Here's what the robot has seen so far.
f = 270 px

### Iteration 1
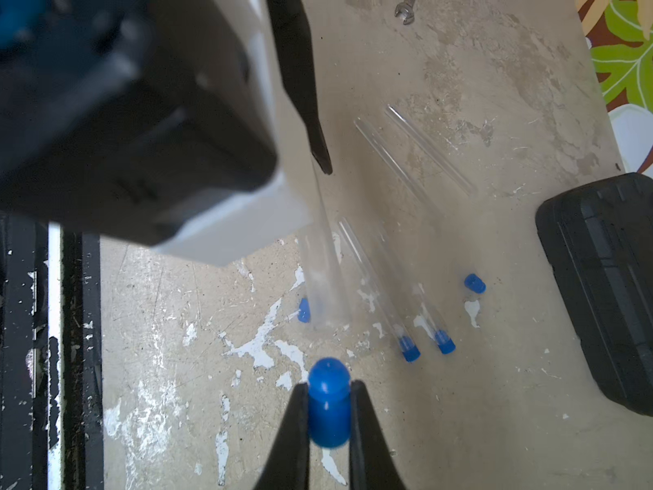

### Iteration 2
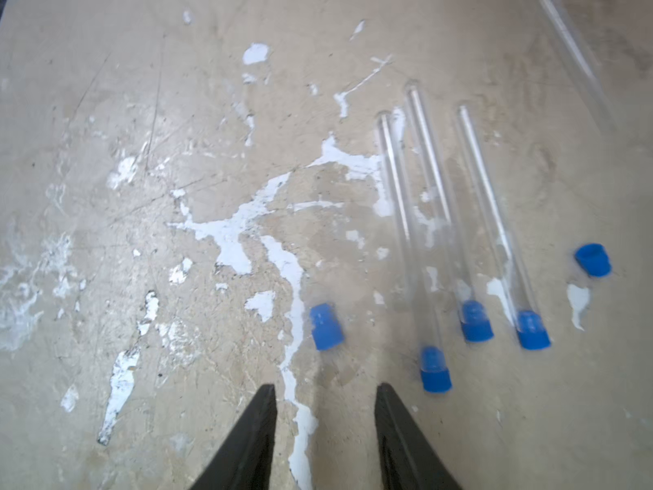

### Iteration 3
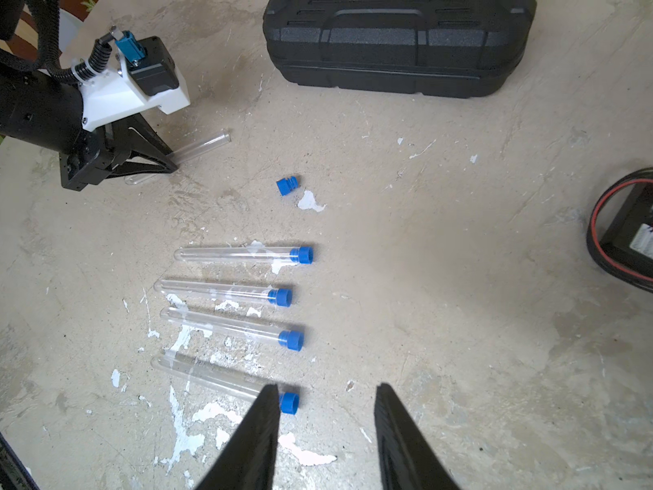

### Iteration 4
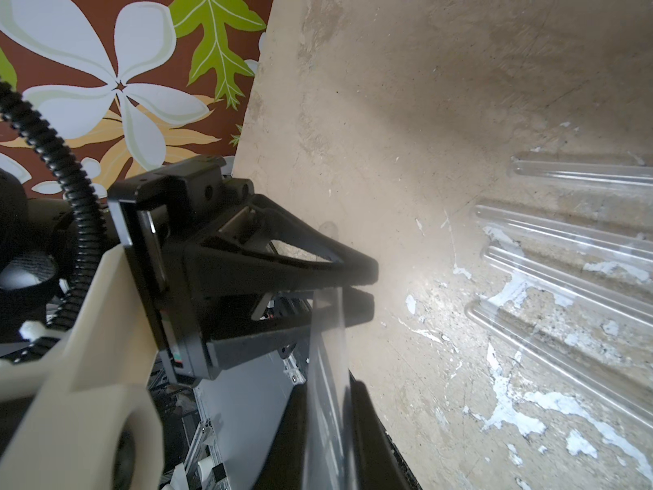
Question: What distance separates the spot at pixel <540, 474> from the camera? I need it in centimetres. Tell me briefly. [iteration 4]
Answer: Somewhere near 20.2cm.

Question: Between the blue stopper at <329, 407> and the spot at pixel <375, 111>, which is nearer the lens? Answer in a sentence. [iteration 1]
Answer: That's the blue stopper at <329, 407>.

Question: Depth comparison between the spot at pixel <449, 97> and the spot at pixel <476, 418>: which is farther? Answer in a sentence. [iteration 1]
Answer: The farther one is the spot at pixel <449, 97>.

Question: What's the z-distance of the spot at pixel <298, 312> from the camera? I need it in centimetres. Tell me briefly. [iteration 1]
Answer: Estimated at 27.9cm.

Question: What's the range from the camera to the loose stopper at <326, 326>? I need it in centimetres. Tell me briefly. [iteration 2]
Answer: Roughly 15.3cm.

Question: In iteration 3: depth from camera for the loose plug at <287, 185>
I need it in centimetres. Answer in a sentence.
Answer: It's roughly 28.9cm from the lens.

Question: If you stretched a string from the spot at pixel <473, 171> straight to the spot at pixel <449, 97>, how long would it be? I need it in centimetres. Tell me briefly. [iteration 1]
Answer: ~9.9cm

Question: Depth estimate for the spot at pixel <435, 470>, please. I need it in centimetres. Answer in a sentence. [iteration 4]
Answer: I'd estimate 26.3cm.

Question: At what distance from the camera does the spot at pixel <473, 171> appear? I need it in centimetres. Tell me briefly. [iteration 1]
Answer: Close to 36.0cm.

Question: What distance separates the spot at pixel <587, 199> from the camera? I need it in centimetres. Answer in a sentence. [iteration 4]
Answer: I'd say 17.7cm.

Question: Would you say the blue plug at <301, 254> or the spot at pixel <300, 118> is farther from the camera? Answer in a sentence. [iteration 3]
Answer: I think the spot at pixel <300, 118>.

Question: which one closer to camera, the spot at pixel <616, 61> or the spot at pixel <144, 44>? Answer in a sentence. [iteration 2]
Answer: The spot at pixel <144, 44> is closer.

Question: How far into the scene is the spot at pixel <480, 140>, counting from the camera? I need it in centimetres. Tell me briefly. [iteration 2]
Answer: Estimated at 19.9cm.

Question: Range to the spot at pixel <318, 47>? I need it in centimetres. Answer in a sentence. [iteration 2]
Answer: I'd say 17.9cm.

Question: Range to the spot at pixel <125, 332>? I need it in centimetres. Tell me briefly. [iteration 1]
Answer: Looks like 24.4cm.

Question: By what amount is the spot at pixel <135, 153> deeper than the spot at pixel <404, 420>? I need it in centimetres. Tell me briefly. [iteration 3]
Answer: Roughly 21.3cm farther from the camera.

